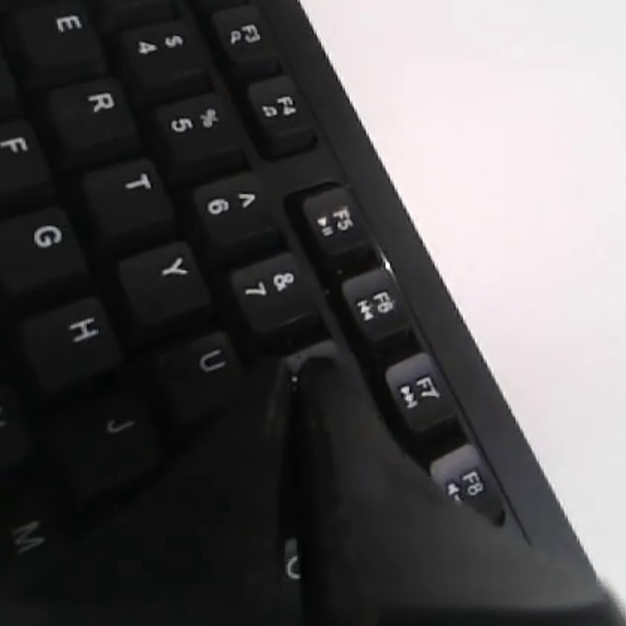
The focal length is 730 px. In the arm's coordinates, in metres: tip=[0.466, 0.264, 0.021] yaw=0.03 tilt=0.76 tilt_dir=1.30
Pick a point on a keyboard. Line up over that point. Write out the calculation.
Keyboard: at (100, 187)
Where the gripper would land: (268, 458)
Offset right in the picture ≈ -0.035 m
Offset up in the picture ≈ 0.049 m
Picture right, in the arm's axes = (cos(yaw), sin(yaw)) = (cos(0.03), sin(0.03)) = (1.000, 0.030)
Picture up, in the arm's axes = (-sin(yaw), cos(yaw)) = (-0.030, 1.000)
Move = offset right × picture right + offset up × picture up = -0.035 × (1.000, 0.030) + 0.049 × (-0.030, 1.000) = (-0.036, 0.048) m
Target = tip + move = (0.466, 0.264) + (-0.036, 0.048) = (0.430, 0.312) m
Length of the move = √((-0.036)² + 0.048²) = 0.060 m
Lined up already (within 0.02 m)? 0.060 ≥ 0.02, so no
